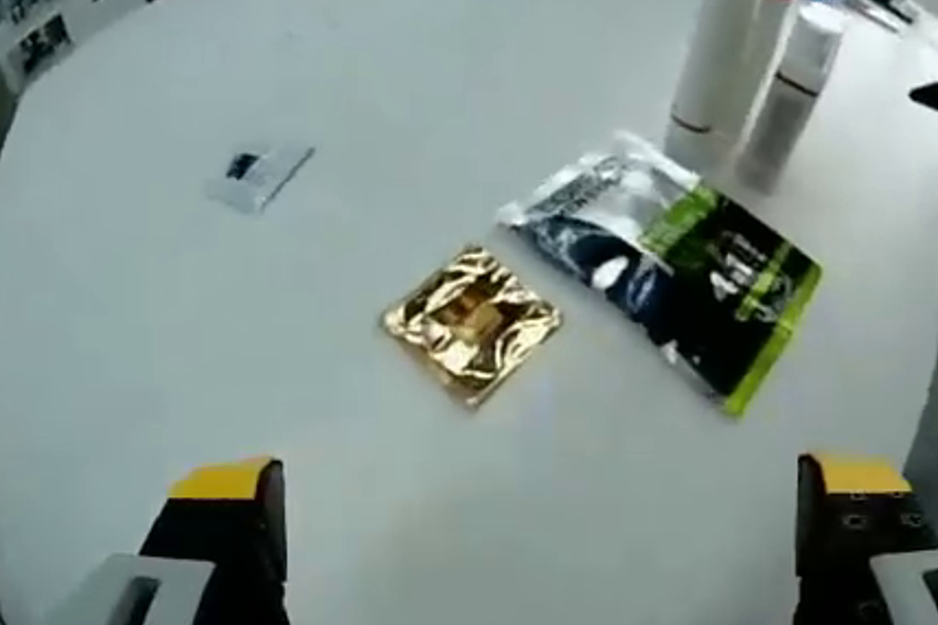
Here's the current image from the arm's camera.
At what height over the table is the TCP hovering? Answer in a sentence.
To bring its tips level with the table, the hand must descend 0.056 m.

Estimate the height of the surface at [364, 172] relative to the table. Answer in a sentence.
The surface at [364, 172] is 0.000 m above the table.

